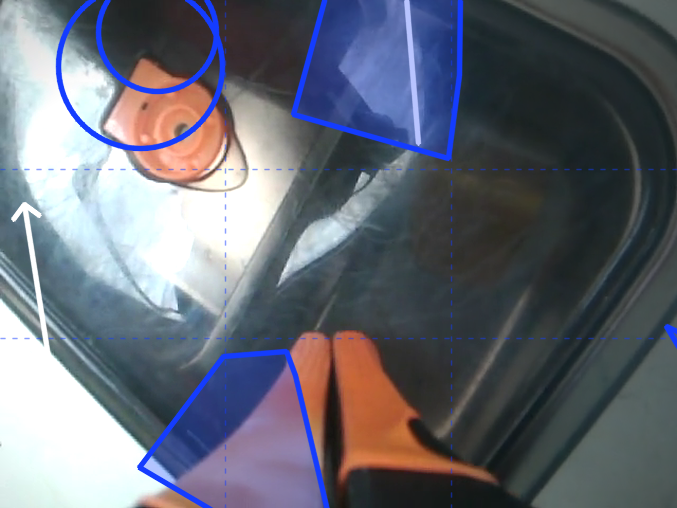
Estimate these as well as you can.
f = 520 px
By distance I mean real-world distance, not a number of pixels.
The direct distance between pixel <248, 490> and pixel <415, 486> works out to 20 millimetres.
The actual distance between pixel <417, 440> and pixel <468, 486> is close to 12 millimetres.
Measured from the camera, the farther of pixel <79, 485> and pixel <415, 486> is pixel <79, 485>.
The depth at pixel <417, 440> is 75 millimetres.
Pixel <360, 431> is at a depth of 77 millimetres.
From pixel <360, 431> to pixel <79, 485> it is 218 millimetres.
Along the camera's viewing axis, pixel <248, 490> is 61 millimetres out.
